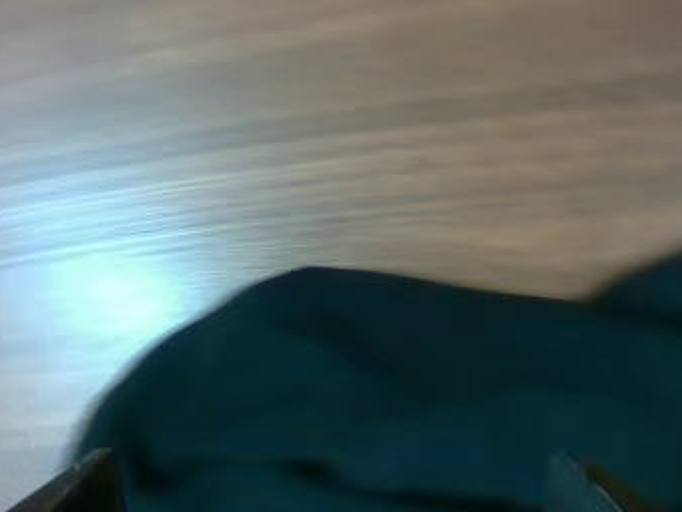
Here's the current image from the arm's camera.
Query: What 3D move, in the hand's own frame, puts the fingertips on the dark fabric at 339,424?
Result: Left 0.5 cm, down 13.5 cm, forward 17.4 cm.
